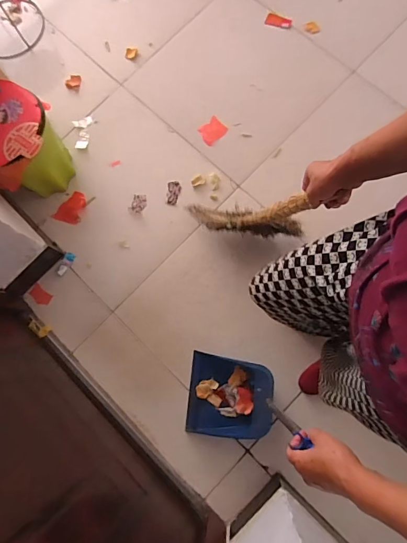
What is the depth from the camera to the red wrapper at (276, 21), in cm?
153.9
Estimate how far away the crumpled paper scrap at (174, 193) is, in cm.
140.4
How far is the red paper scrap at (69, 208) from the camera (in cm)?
142.0
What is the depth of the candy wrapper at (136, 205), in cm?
140.4
